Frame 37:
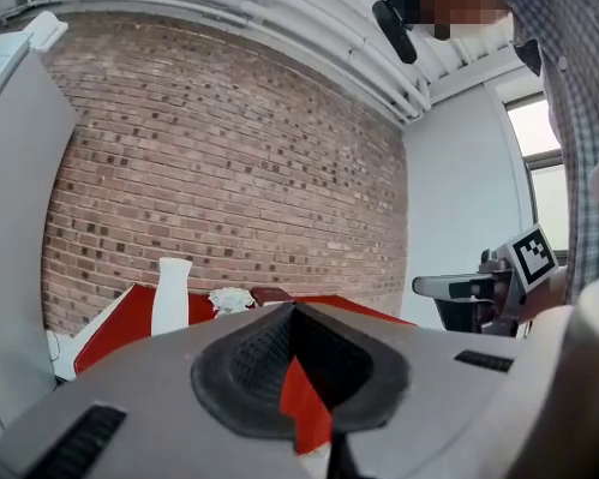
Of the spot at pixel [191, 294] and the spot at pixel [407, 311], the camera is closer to the spot at pixel [191, 294].
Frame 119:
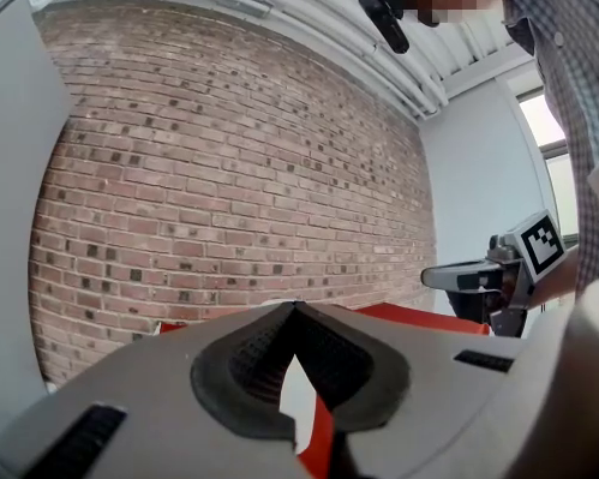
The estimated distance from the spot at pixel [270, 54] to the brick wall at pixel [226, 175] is thirty-five inches.
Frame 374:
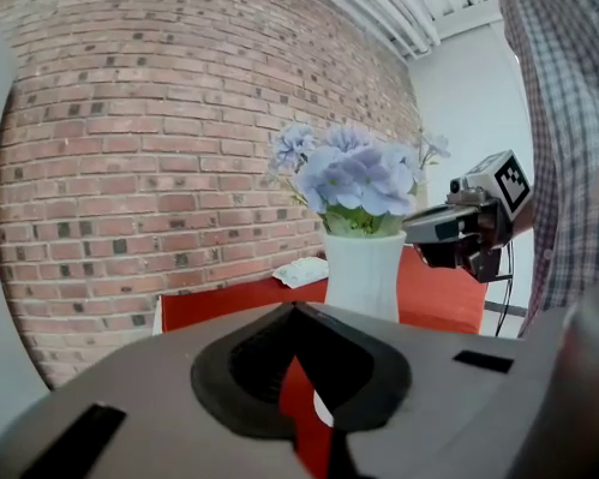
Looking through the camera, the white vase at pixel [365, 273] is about six inches away.
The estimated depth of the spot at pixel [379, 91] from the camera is thirty-nine inches.
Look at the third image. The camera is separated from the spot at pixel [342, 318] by four inches.
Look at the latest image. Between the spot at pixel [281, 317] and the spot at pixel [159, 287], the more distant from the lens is the spot at pixel [159, 287].
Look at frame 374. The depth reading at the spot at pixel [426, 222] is seven inches.
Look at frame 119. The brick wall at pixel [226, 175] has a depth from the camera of twenty-six inches.
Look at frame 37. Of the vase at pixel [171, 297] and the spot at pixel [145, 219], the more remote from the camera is the spot at pixel [145, 219].
